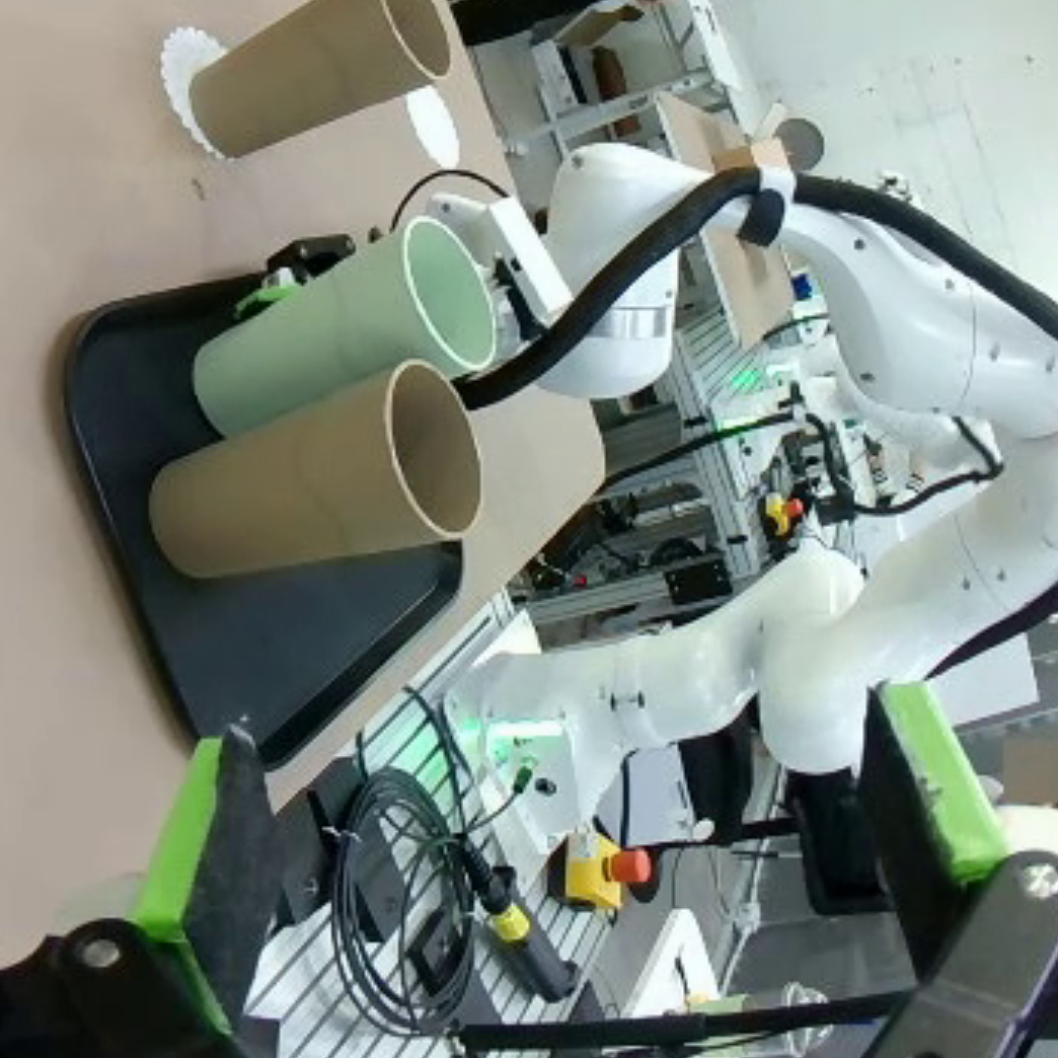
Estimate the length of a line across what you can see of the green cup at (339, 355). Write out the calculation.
True size ≈ 17.5 cm
Edges: (218, 425), (482, 274)
Size in the image = √((482 - 218)² + (425 - 274)²) = 304 px
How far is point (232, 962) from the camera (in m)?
0.111
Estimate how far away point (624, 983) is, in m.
1.164
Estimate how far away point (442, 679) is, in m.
1.068
